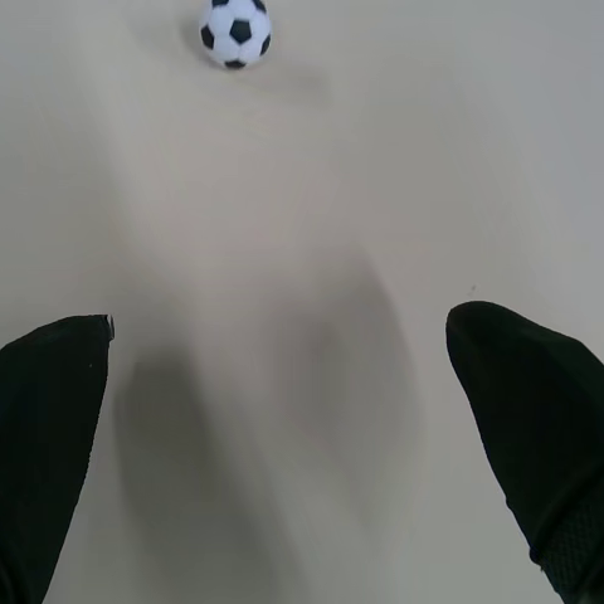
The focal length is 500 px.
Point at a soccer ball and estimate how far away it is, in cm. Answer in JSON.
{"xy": [234, 25], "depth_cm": 15.2}
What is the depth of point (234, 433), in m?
0.117
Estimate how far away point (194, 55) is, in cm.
15.7
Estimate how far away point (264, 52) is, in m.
0.159
